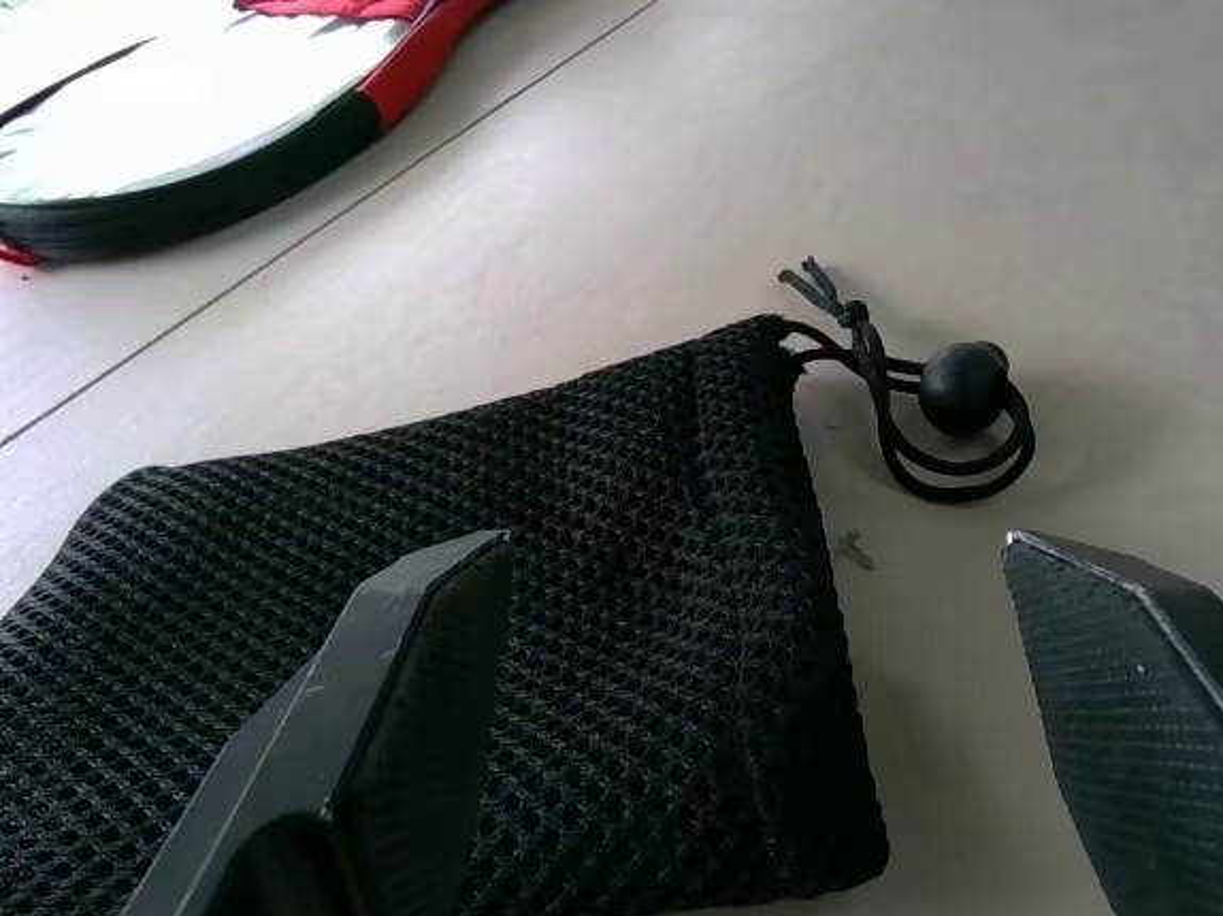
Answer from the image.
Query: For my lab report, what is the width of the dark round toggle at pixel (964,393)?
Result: 15 mm
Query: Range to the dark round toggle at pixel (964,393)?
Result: 153 mm
